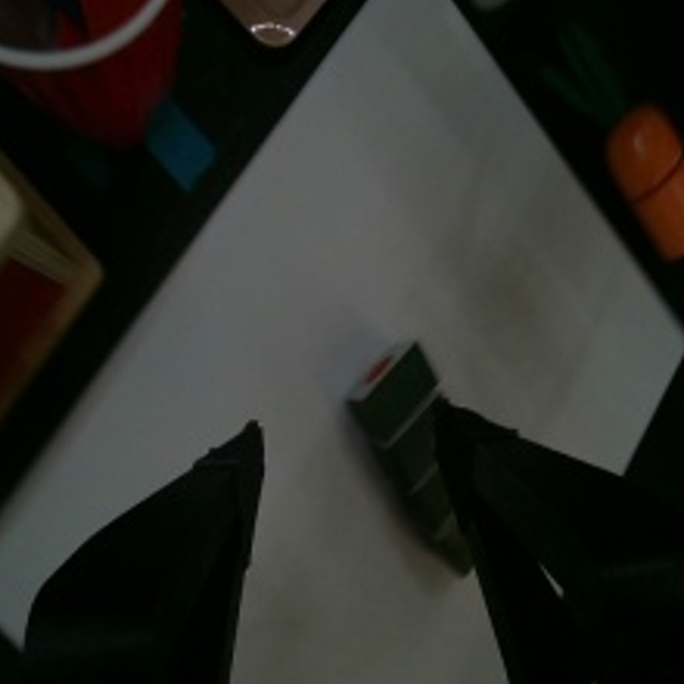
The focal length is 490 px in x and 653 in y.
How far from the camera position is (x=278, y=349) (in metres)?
0.258

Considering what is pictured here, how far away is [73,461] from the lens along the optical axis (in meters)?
0.235

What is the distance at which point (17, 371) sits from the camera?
0.225m

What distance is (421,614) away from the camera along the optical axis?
282mm

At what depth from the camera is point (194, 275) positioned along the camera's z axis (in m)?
0.248

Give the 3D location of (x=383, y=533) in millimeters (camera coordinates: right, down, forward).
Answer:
(24, 82, 277)

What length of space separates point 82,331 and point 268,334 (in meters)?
0.092

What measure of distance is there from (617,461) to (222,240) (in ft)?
0.886

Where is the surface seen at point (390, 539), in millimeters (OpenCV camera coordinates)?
(28, 85, 278)

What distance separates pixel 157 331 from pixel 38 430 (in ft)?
0.219

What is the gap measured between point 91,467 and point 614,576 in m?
0.233

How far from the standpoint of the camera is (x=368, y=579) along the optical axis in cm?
27.5

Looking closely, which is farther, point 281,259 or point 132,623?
point 281,259

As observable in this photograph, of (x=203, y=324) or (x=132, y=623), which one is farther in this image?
(x=203, y=324)

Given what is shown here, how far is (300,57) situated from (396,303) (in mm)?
114

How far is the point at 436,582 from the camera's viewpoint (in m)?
0.284

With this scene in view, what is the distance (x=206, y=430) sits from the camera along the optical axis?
0.249 m

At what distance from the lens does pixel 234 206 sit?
0.252m

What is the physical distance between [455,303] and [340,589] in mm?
139

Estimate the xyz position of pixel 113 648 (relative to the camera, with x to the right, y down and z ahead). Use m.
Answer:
(-0.033, 0.033, 0.068)

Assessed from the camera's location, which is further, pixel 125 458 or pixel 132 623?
pixel 125 458
